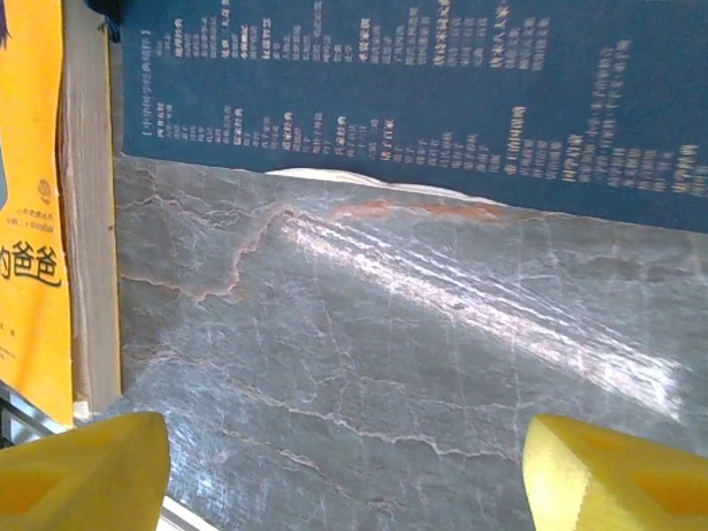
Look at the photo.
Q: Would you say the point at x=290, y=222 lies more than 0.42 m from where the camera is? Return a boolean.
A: false
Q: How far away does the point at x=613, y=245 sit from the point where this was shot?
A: Its depth is about 14.1 cm.
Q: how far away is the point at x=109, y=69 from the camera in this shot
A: Around 18.2 cm.
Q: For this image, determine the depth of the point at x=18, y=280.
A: Roughly 22.1 cm from the viewpoint.
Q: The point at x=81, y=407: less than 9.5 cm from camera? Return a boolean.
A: false
